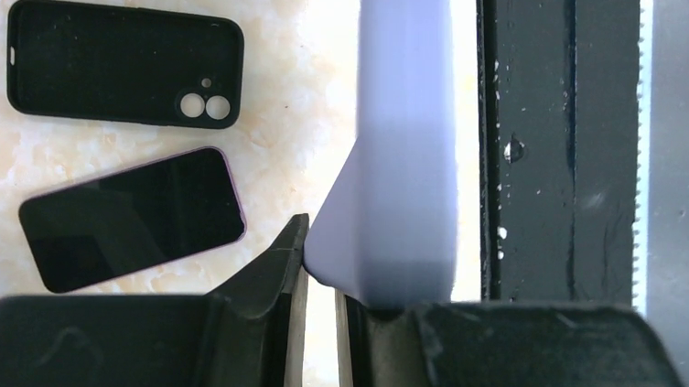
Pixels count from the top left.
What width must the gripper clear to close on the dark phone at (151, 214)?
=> Maybe 7.0 cm.
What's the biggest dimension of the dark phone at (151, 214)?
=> About 14.6 cm, I think.
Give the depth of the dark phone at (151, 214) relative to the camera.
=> I'd estimate 27.8 cm.
